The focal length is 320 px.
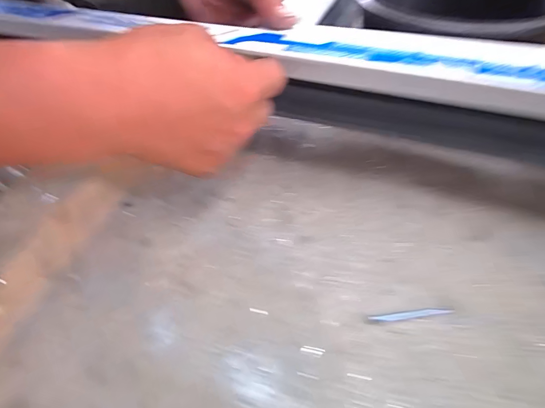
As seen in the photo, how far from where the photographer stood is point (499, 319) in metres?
0.203

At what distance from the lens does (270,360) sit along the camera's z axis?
19.6 centimetres

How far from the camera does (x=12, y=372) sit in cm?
19.9

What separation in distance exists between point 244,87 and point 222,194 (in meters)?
0.127

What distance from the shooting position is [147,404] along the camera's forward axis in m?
0.185

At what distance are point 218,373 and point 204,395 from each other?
14mm

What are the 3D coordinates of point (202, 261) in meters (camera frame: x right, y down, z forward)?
(-0.054, 0.045, 0.248)

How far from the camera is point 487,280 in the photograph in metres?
0.216

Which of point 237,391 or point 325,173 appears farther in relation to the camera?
point 325,173

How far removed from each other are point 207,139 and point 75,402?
175mm

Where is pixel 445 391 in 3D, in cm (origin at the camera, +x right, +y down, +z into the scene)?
(9.8, 10.7, 18.1)

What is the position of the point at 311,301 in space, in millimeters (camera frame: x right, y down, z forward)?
(27, 68, 220)

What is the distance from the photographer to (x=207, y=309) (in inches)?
8.77

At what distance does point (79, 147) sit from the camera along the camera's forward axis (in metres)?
0.170

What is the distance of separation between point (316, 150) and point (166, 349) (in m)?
0.221

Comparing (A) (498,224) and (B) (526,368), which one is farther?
(A) (498,224)

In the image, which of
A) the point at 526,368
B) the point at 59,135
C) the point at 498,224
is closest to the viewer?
the point at 59,135

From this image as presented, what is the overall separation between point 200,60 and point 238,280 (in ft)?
0.488

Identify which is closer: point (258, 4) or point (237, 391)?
point (237, 391)

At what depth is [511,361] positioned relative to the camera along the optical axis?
0.620 ft

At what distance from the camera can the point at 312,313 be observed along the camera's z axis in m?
0.214

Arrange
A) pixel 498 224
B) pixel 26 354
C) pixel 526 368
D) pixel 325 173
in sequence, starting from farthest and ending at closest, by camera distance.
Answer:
pixel 325 173 > pixel 498 224 > pixel 26 354 > pixel 526 368

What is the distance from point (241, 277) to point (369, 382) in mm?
106
